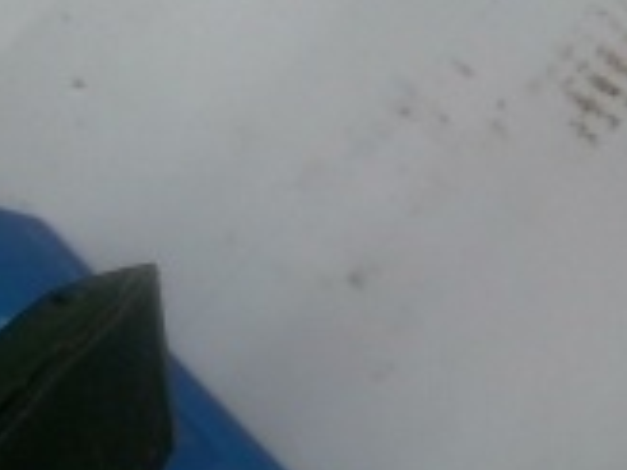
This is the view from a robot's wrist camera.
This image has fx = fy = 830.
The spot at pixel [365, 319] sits thirty-five centimetres from the camera.
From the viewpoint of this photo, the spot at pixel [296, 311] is thirty-six centimetres away.
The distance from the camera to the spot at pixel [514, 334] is thirty-four centimetres.
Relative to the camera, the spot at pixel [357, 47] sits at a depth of thirty-seven centimetres.
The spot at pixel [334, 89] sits thirty-seven centimetres from the camera.
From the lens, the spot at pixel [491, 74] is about thirty-five centimetres away.
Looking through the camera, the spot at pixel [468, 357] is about thirty-four centimetres away.
